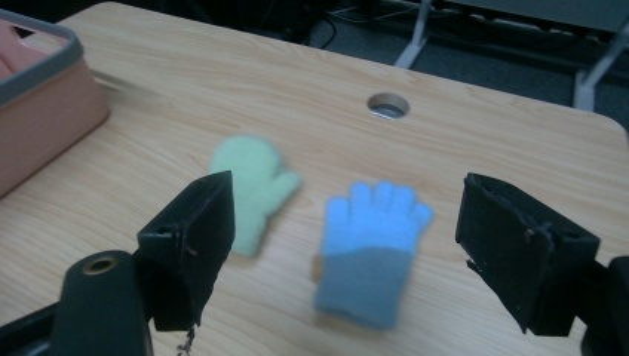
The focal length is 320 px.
distance from camera to the bright blue fingered glove ... 24.9 cm
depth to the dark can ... can't see any dark can
pixel of the pale green mitten ... <252, 186>
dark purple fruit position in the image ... no dark purple fruit in view
